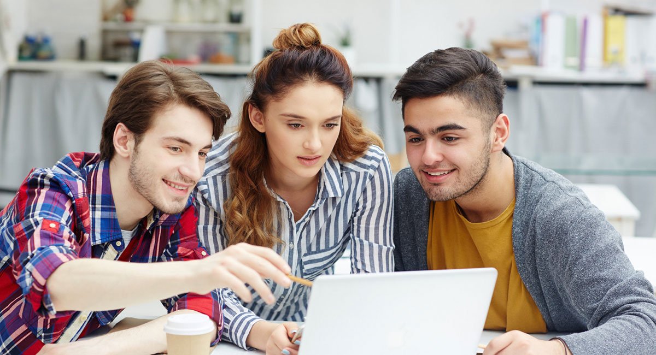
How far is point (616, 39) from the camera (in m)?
4.113
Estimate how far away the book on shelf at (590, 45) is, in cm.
414.1
